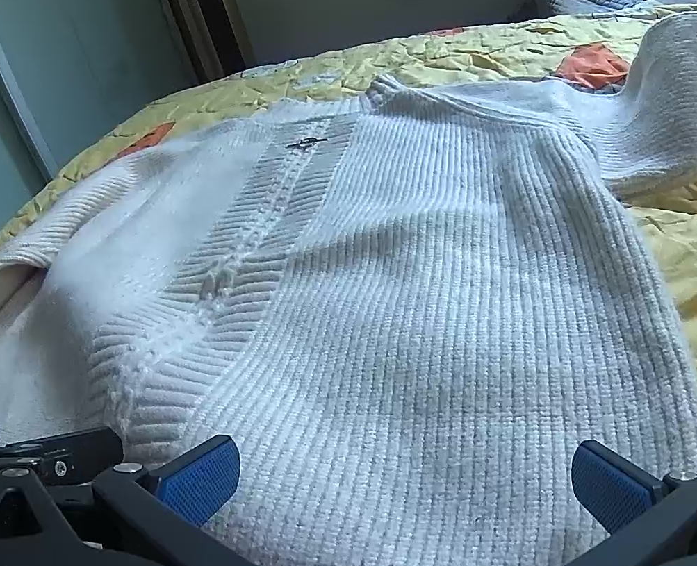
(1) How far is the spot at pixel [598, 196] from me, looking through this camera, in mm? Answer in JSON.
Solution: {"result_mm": 236}
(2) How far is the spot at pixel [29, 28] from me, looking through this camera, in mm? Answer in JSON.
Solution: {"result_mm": 961}
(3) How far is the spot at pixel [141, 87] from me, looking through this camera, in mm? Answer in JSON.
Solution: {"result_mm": 1395}
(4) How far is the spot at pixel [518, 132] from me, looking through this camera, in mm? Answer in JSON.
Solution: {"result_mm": 336}
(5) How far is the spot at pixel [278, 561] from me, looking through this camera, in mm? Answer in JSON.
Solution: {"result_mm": 155}
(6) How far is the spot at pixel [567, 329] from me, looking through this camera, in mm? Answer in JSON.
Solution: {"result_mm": 200}
